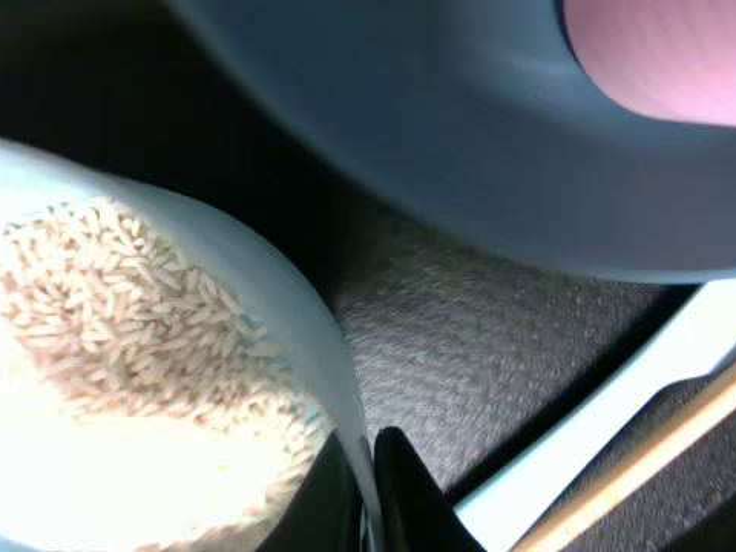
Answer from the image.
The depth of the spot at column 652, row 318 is 0.137 m.
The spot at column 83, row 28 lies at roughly 0.112 m from the camera.
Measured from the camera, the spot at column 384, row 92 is 0.109 m away.
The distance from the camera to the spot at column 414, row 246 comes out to 0.128 m.
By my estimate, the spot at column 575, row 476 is 0.137 m from the camera.
